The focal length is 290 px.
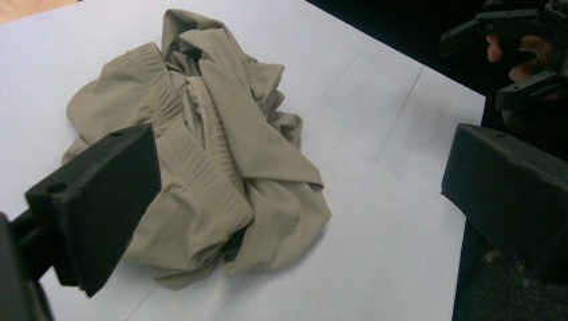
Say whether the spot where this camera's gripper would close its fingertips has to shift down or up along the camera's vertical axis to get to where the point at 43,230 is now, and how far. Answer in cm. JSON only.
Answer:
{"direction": "down", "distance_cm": 1.8}

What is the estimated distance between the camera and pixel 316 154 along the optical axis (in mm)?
298

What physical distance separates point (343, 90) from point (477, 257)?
0.766 ft

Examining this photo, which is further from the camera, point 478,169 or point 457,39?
point 457,39

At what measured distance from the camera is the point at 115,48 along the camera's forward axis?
1.016ft

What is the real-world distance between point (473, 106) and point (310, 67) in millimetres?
253

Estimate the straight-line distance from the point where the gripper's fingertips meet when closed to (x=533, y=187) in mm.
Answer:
68

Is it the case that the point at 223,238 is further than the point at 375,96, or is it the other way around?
the point at 375,96

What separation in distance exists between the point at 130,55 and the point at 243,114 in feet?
0.48

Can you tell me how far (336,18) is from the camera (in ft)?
1.60

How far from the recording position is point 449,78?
19.08 inches

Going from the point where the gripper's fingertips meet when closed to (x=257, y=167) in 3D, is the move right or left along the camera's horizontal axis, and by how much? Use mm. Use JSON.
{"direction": "left", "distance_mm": 23}

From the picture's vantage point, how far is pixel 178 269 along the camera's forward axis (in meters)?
0.18

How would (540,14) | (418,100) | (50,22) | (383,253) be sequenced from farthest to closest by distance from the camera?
1. (418,100)
2. (50,22)
3. (540,14)
4. (383,253)

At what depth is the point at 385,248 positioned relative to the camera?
0.25 m

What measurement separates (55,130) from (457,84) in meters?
0.52

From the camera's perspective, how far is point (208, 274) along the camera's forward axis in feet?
0.66

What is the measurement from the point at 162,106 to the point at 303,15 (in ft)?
1.02

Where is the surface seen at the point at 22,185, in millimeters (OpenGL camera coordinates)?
(-187, -17, -206)

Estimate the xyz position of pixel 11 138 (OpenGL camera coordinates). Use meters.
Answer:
(-0.211, 0.017, -0.224)

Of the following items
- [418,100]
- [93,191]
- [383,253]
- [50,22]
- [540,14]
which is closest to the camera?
[93,191]

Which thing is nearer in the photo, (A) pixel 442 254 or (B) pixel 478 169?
(B) pixel 478 169

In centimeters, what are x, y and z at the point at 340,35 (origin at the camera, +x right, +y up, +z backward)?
(8.9, 19.7, -45.5)

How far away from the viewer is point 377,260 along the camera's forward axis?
9.64 inches

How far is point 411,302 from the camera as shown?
231 mm

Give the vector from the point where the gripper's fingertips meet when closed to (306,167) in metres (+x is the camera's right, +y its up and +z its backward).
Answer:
(0.013, -0.010, -0.126)

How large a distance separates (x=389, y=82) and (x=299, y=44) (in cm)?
13.8
